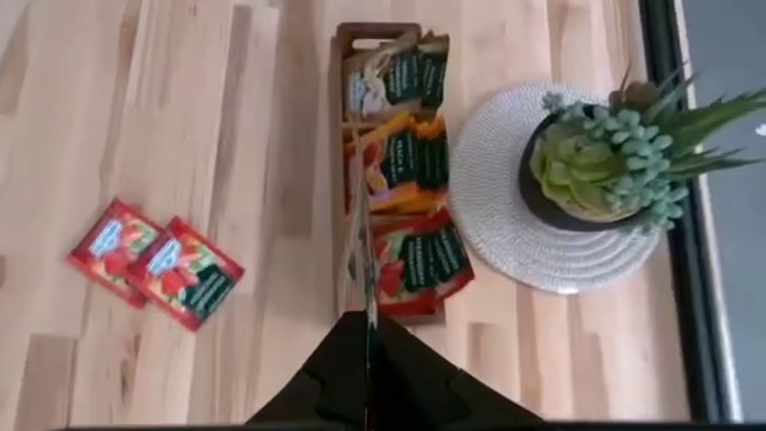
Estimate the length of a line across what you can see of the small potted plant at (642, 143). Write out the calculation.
Physical size: about 10.1 cm
Opposite edges: (642, 82), (642, 225)
Size in pixels = 225 - 82 = 143 px
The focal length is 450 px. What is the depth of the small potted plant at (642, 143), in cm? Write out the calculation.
Distance from the camera = focal length * physical size / size in pixels = 450 * 10.1 / 143 = 31.8 cm
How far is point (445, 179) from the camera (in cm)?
32.9
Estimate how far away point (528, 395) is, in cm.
36.6
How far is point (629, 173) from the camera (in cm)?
30.2
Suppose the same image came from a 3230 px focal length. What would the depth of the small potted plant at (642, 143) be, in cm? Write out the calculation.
Distance from the camera = focal length * physical size / size in pixels = 3230 * 10.1 / 143 = 228.1 cm
